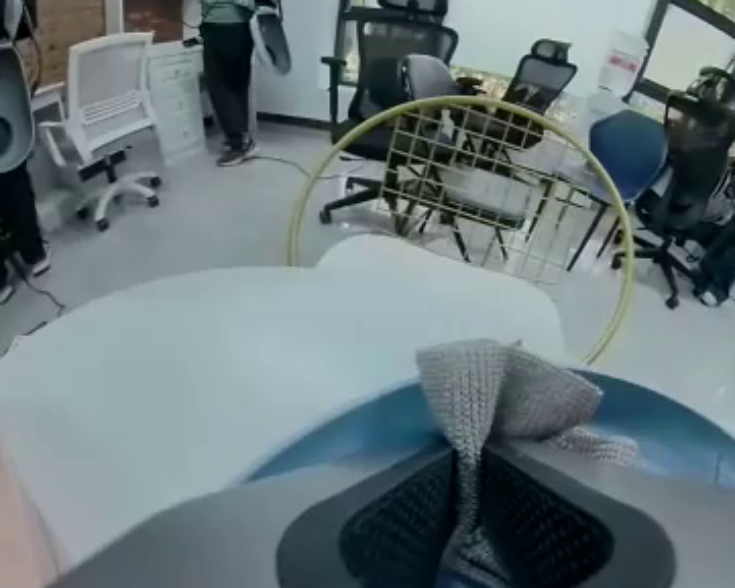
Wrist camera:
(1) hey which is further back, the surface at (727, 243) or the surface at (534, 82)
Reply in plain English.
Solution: The surface at (534, 82), by depth.
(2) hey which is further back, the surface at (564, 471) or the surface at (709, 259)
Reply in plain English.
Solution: The surface at (709, 259), by depth.
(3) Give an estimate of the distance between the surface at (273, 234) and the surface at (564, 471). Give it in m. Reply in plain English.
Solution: Just about 1.522m.
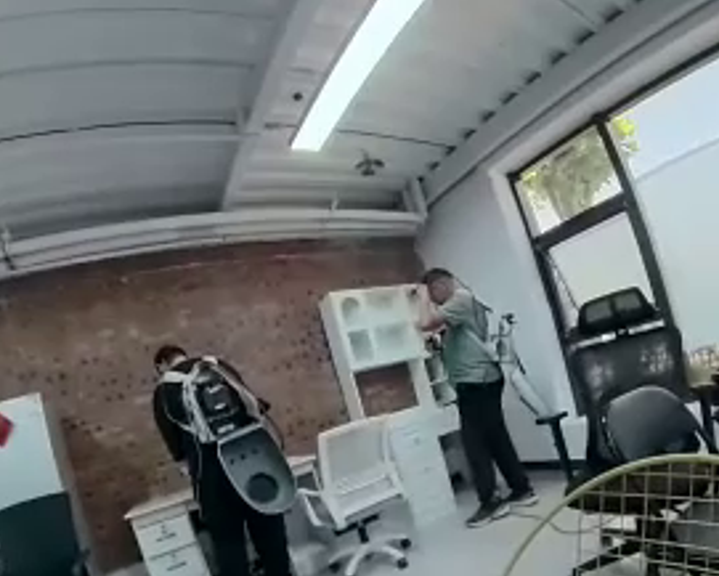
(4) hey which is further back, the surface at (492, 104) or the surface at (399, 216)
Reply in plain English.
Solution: The surface at (399, 216), by depth.
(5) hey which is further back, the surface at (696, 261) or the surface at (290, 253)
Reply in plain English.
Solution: The surface at (290, 253), by depth.
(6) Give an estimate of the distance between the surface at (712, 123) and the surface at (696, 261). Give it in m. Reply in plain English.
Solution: Just about 0.907m.
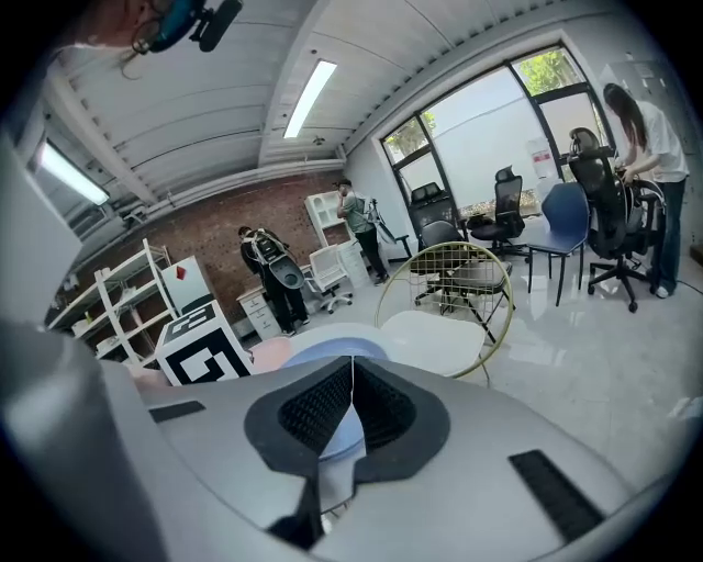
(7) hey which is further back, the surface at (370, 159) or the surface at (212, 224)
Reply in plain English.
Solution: The surface at (370, 159), by depth.
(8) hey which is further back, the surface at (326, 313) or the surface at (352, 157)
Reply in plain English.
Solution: The surface at (352, 157), by depth.
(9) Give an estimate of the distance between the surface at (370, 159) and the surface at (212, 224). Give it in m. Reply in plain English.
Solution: Just about 3.127m.
